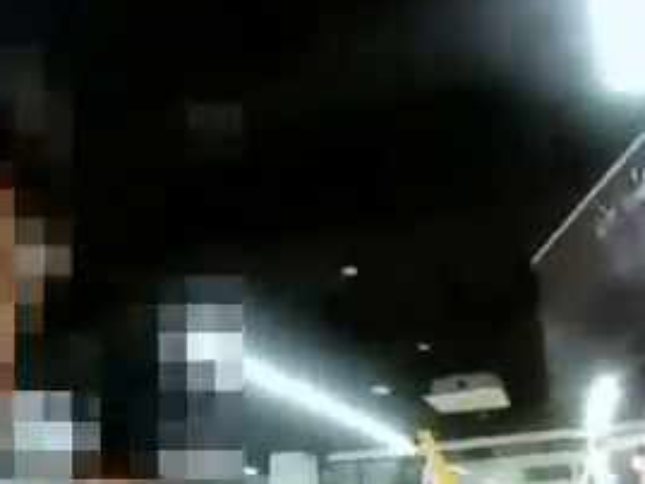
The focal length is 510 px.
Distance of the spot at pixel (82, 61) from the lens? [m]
1.993 meters

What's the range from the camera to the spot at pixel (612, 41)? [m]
1.745 meters

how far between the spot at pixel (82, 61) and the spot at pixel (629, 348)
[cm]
229.8 centimeters

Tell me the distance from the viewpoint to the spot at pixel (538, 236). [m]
2.683 meters

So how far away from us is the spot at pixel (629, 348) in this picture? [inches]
27.5 inches

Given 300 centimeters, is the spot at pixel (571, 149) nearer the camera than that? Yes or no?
yes

